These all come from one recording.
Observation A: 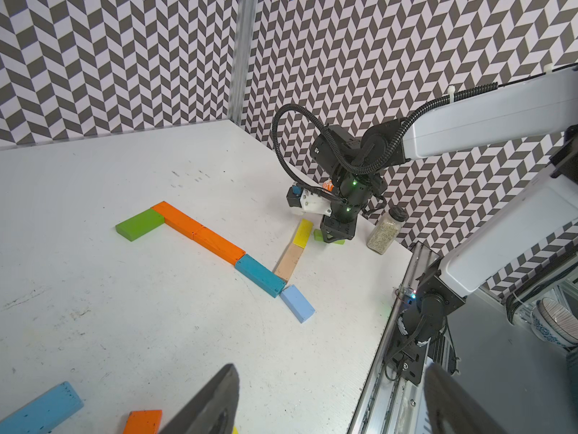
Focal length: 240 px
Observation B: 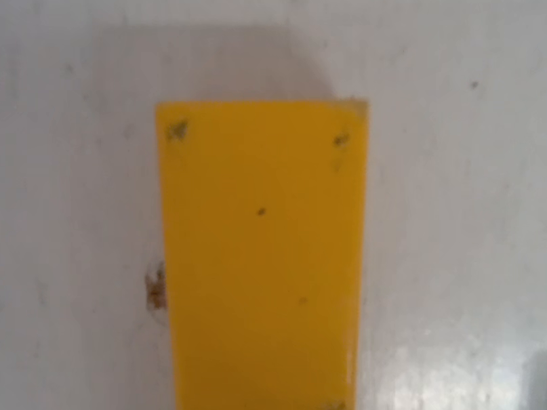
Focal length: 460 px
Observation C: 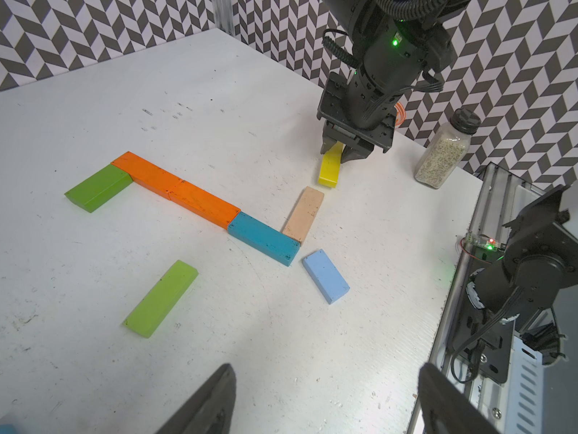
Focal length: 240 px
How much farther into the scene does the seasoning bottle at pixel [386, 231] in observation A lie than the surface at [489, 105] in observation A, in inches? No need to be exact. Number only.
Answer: 12
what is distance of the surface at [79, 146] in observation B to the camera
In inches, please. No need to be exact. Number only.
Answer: 3
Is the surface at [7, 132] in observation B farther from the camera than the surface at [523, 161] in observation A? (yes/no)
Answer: No
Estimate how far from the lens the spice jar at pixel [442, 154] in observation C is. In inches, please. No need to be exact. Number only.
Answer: 14
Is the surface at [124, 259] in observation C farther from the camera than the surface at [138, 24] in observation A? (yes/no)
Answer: No
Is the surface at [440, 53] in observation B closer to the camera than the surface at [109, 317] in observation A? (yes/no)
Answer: Yes
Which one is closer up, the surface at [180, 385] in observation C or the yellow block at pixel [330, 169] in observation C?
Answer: surface at [180, 385] in observation C
